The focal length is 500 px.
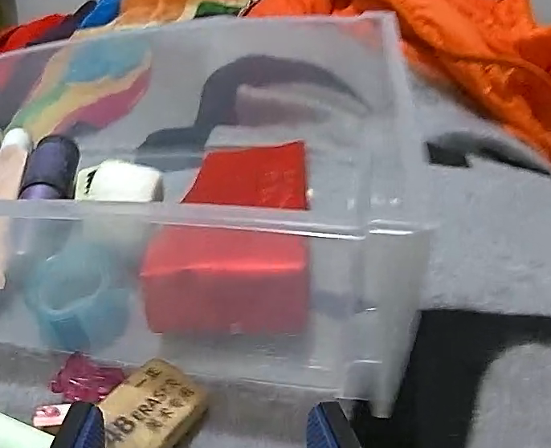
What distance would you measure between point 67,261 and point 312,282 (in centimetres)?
6.7

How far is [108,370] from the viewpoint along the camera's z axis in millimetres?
161

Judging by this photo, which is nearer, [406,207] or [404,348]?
[406,207]

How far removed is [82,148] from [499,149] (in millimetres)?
301

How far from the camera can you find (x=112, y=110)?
273mm

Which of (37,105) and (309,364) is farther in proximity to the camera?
(37,105)

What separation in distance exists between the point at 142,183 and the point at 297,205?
2.35 inches

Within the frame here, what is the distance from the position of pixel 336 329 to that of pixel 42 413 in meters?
0.095

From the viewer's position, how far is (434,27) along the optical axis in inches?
16.20

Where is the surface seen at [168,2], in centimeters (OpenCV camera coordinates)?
(-15.7, -35.7, 72.4)

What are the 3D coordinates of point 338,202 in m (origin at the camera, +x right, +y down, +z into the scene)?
(0.029, -0.010, 0.224)

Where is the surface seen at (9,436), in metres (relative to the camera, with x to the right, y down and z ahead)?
(-0.078, 0.062, 0.122)

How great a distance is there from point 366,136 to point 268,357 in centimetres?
14.7

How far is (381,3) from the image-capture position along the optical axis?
43.8 centimetres

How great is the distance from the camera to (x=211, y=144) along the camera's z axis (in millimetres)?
279

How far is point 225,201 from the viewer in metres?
0.205

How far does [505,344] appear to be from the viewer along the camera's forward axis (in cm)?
16.1

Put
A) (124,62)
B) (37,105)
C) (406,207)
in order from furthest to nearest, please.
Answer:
(37,105)
(124,62)
(406,207)

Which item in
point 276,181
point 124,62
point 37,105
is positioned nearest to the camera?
point 276,181

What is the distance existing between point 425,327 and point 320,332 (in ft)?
0.193

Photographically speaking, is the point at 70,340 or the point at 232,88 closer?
the point at 70,340

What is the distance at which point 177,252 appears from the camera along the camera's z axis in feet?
0.388

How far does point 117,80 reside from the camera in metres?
0.259
